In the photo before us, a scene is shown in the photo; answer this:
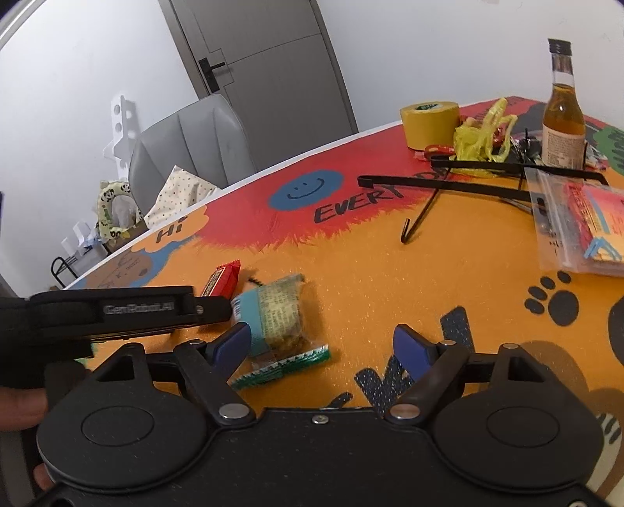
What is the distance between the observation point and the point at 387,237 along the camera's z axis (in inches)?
9.08

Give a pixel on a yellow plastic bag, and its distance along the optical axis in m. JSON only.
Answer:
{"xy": [482, 139], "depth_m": 0.244}

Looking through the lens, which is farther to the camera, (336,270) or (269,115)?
(269,115)

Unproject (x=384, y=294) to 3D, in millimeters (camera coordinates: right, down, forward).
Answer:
(43, 24, 189)

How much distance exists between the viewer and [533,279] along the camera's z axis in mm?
153

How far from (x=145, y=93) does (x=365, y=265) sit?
1826 mm

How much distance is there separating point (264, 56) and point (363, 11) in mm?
721

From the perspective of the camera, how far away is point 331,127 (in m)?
1.76

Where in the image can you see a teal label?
(254,320)

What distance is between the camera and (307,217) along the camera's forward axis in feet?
0.96

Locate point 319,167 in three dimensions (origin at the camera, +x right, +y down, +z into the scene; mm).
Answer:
(-1, -123, 387)

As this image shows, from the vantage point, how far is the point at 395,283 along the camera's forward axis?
0.19 meters

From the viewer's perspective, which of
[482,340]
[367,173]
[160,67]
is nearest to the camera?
[482,340]

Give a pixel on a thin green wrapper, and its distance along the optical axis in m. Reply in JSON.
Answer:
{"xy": [281, 367], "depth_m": 0.159}

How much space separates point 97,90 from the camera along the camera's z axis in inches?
46.01

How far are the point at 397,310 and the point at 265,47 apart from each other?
1.78 meters

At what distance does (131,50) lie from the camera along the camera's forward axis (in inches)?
44.10

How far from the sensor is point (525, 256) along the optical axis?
0.17 metres

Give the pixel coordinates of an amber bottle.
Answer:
[564, 113]

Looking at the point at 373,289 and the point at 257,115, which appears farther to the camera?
the point at 257,115

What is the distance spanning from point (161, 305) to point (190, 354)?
0.05 metres
